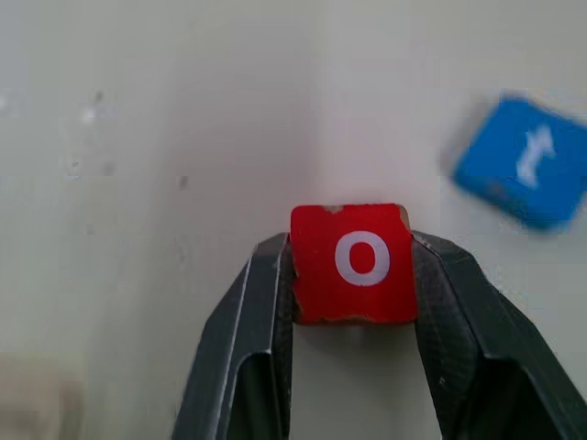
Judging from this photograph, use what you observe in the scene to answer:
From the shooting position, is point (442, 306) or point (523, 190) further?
point (523, 190)

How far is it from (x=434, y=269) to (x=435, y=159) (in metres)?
0.046

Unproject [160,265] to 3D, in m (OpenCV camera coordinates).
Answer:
(-0.041, 0.014, 0.114)

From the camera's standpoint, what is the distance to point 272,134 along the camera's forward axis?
0.405 ft

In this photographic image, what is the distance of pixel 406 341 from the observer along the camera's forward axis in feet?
0.320

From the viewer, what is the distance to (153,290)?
0.368 ft

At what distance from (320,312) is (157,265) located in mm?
57

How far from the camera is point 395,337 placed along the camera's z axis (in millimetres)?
98

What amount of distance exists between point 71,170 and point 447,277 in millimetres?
126

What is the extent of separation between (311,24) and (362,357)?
4.53 inches

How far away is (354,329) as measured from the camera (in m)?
0.100

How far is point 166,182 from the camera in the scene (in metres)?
0.123

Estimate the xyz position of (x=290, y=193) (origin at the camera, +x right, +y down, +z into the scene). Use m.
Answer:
(0.000, -0.008, 0.116)

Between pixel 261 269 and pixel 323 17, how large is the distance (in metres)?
0.101

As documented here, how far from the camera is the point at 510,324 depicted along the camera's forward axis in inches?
2.43

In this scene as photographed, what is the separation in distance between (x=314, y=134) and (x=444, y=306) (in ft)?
0.234

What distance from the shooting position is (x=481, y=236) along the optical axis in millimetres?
104

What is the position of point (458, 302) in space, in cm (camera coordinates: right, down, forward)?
(3.1, 1.5, 6.7)

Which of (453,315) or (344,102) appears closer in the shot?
(453,315)

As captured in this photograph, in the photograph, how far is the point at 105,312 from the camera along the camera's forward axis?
110 millimetres

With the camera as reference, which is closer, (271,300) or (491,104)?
(271,300)
